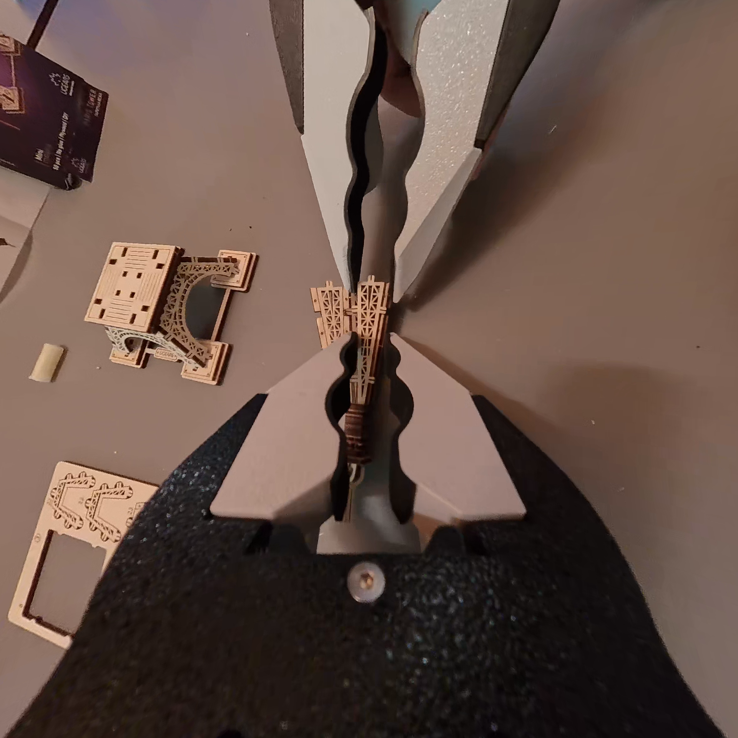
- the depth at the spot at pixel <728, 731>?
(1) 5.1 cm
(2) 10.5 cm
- (2) 10.5 cm
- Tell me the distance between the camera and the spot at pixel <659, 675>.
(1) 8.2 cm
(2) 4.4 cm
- (2) 4.4 cm
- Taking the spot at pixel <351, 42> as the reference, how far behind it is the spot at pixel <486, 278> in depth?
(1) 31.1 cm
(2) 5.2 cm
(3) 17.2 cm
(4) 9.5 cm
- (2) 5.2 cm
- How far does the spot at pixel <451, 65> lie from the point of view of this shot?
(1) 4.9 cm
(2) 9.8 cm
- (2) 9.8 cm
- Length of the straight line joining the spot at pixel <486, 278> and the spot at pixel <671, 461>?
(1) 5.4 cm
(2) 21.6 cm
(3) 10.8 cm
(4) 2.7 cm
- (3) 10.8 cm
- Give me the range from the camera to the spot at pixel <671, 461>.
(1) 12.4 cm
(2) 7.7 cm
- (1) 12.4 cm
